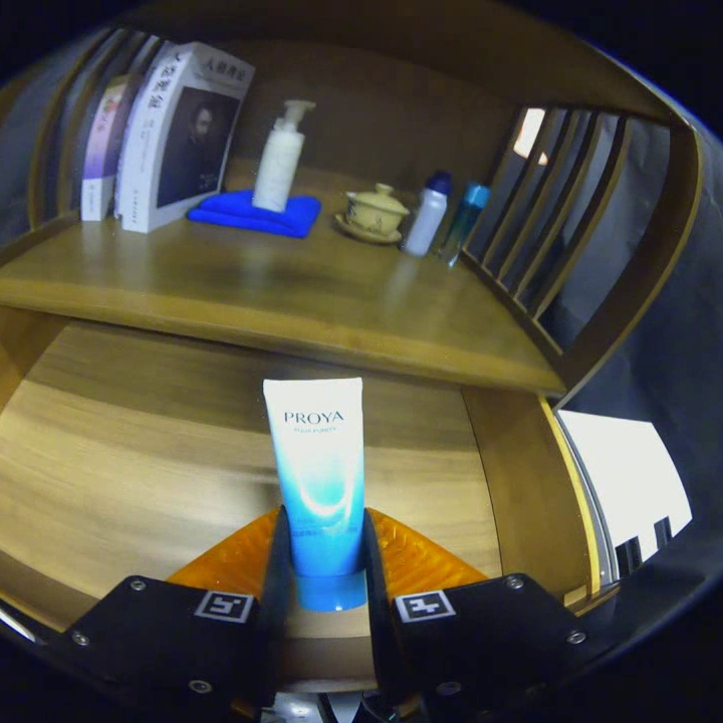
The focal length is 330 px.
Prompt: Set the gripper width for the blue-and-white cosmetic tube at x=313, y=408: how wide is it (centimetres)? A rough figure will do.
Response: 3 cm

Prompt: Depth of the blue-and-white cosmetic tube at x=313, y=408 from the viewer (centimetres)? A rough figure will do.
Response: 12 cm

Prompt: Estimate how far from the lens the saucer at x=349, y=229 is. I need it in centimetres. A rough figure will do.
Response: 35 cm

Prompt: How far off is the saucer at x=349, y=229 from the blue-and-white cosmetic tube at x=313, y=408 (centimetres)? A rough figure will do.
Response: 32 cm

